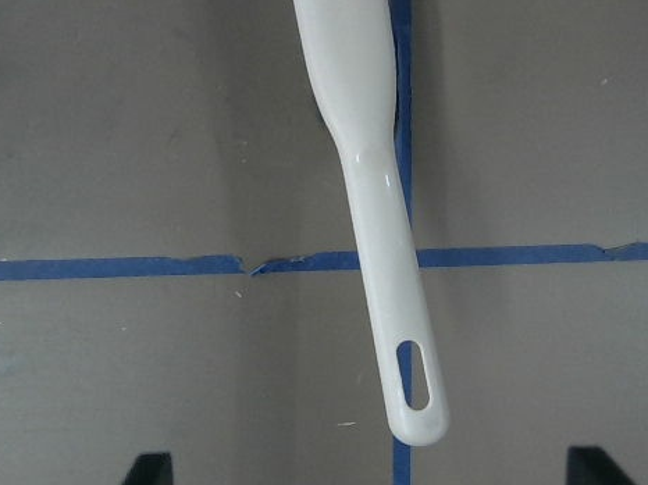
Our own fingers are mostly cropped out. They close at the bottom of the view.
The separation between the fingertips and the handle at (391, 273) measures 0.109m.
